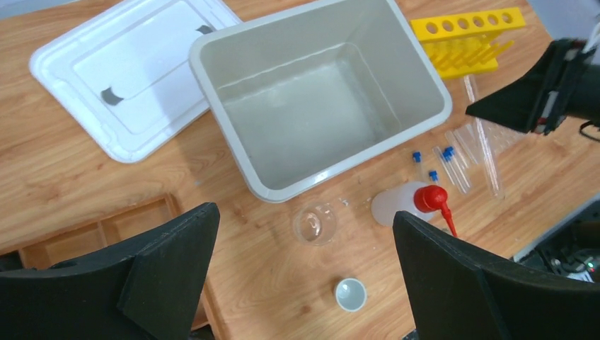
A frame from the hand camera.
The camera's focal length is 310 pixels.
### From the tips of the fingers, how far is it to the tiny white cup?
Around 340 millimeters

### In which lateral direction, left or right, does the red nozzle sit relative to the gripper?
Right

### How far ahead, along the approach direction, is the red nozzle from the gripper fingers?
Around 140 millimeters

